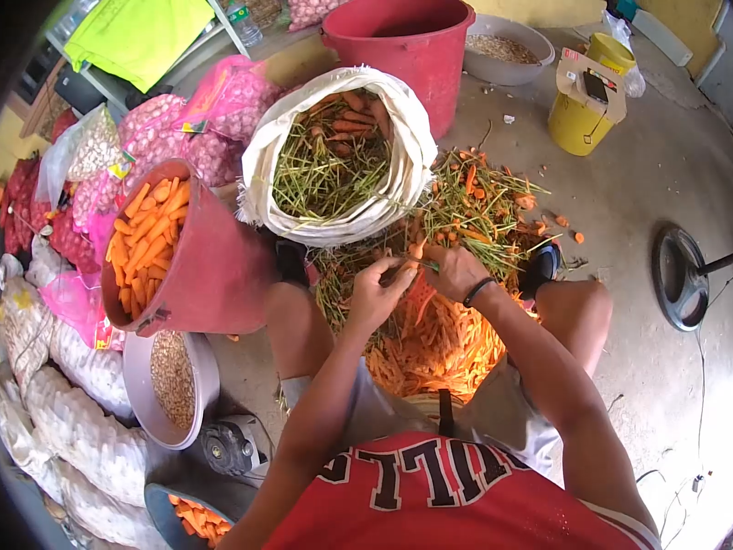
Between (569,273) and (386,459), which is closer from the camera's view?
(386,459)

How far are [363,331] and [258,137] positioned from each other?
1.768 feet

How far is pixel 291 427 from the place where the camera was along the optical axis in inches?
13.52

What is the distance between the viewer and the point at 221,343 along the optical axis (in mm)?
1009

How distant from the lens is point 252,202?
74.5cm

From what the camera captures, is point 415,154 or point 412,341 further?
point 412,341

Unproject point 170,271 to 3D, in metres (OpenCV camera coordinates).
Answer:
(-0.411, -0.011, 0.485)

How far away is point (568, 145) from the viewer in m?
0.849

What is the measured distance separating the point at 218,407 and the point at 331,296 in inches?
25.65

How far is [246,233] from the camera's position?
79.6 centimetres

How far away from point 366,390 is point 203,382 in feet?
2.261

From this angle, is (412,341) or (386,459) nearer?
(386,459)

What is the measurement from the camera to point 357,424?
16.18 inches

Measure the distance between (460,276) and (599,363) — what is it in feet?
2.848

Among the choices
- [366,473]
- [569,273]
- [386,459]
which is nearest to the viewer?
[366,473]

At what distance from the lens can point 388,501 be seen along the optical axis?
240mm

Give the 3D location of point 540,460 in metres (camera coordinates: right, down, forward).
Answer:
(0.278, 0.308, 0.324)

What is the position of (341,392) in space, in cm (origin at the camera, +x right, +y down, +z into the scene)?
(-4.1, 17.6, 39.9)

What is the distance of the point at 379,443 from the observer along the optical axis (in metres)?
0.364

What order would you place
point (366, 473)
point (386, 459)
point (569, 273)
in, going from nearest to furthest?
1. point (366, 473)
2. point (386, 459)
3. point (569, 273)

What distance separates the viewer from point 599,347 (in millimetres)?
324

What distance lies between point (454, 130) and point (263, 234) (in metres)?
0.869

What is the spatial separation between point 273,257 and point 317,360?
1.865 ft
